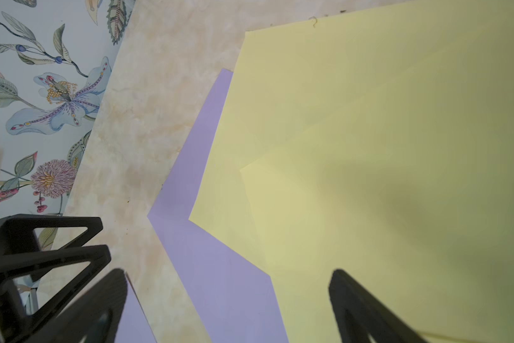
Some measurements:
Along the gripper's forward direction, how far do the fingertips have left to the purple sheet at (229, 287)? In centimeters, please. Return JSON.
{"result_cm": 5.7}
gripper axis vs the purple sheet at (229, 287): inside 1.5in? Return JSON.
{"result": false}
